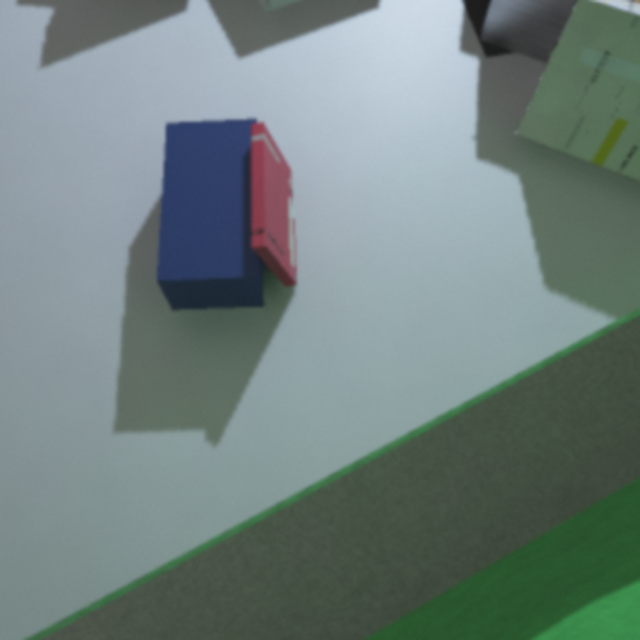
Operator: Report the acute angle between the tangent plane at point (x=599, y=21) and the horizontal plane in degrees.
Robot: 67
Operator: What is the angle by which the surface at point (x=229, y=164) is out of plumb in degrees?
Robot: 90
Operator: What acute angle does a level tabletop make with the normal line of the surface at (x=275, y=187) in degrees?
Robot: 17
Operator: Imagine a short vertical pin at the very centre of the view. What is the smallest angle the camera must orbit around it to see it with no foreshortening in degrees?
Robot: 69
